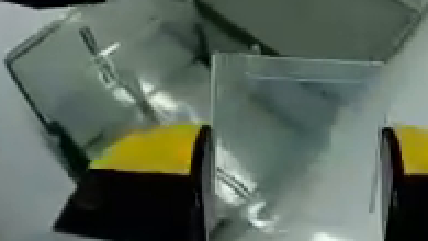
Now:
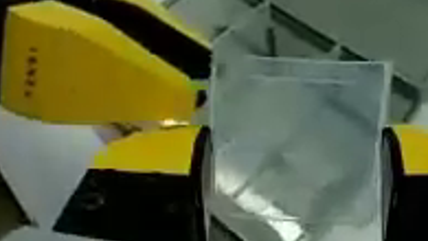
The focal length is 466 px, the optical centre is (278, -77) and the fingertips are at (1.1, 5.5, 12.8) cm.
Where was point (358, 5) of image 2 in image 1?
out of view
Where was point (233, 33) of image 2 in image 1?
[164, 29]
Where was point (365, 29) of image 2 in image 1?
[298, 25]
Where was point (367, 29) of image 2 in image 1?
[300, 25]
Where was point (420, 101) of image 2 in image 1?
[348, 99]
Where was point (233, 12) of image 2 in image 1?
[163, 6]
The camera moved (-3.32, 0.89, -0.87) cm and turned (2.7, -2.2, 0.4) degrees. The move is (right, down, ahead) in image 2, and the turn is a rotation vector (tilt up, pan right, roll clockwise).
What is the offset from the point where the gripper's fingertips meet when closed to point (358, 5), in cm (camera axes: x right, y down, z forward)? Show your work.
Same point in image 1: out of view, so can't triangulate
Depth by eye ≈ 31.8 cm
Right of the camera ≈ 5.6 cm
Down from the camera ≈ 5.7 cm
From the fingertips = (right, down, depth) - fingertips = (5.6, 5.7, 31.8) - (1.1, 5.5, 12.8) = (4.5, 0.2, 19.0) cm
Between the fingers? no
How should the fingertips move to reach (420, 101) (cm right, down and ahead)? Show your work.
Same point in image 1: (348, 99)
Lens distortion: too large to triangulate
Depth by eye ≈ 21.8 cm
Right of the camera ≈ 7.2 cm
Down from the camera ≈ 9.2 cm
From the fingertips = (right, down, depth) - fingertips = (7.2, 9.2, 21.8) - (1.1, 5.5, 12.8) = (6.1, 3.7, 9.0) cm
Between the fingers? no
